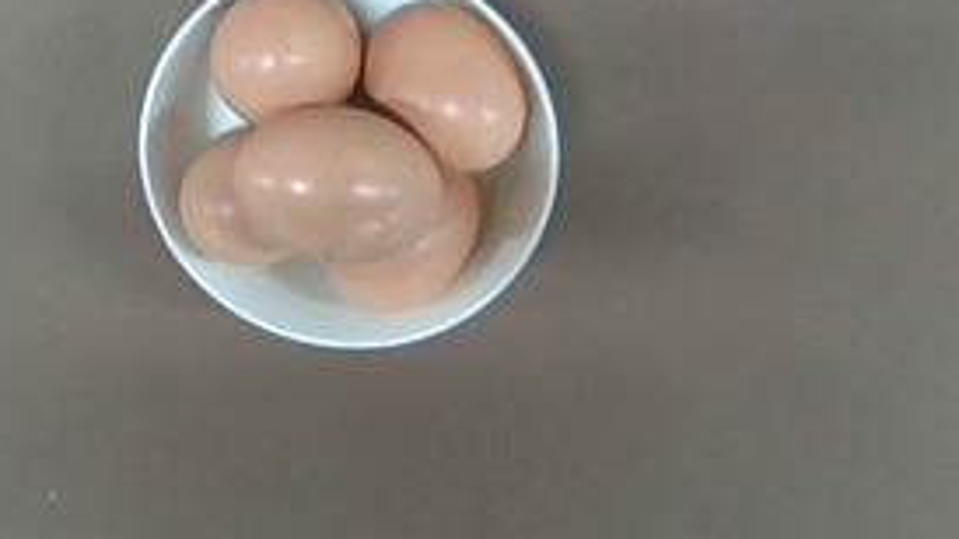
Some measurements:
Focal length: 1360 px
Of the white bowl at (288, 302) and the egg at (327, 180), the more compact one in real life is the egg.
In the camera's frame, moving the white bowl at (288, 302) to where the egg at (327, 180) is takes 1 in to the right, 2 in up and 2 in back.
